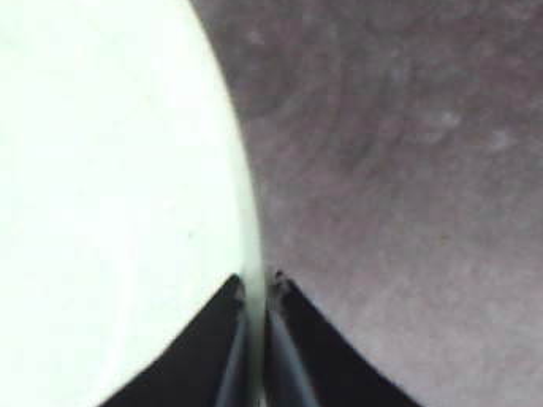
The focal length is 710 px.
**Is pixel <119, 380> less than 200 mm out from the lens?
(A) Yes
(B) No**
(A)

**Pixel <262, 206> is how far from the camera?
(A) 115 mm
(B) 356 mm
(C) 202 mm
(D) 629 mm**
(B)

**I want the one farther from the camera, pixel <117, 251> or pixel <491, 72>.
(A) pixel <491, 72>
(B) pixel <117, 251>**
(A)

**Pixel <341, 395> and pixel <299, 56>: which of them is farther from the lens?
(A) pixel <299, 56>
(B) pixel <341, 395>**
(A)

